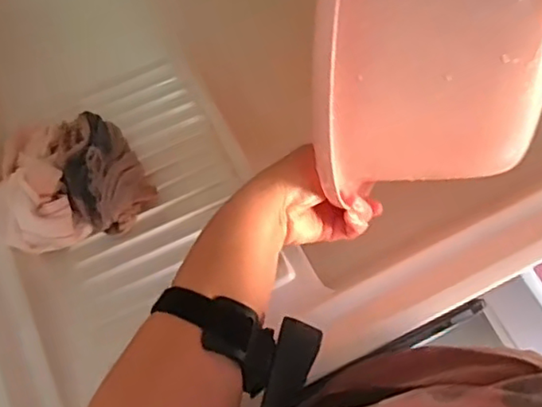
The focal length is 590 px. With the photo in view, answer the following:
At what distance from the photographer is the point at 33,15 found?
0.630m

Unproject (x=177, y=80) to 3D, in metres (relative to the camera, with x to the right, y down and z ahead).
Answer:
(-0.111, -0.144, 0.665)

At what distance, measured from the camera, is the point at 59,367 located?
49.2 cm

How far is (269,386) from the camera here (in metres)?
0.400

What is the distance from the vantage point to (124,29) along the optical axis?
25.50 inches

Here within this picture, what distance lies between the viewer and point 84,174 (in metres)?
0.538

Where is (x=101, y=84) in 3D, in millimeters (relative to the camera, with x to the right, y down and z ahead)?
(-196, -136, 650)

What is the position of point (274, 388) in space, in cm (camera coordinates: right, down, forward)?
(0.0, 11.7, 40.0)

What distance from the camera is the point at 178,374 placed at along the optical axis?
0.368m

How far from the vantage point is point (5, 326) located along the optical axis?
1.611ft

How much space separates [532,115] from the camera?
0.394 meters

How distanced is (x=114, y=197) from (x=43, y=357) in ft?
0.475

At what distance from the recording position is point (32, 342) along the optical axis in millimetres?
493

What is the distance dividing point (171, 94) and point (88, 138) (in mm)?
138
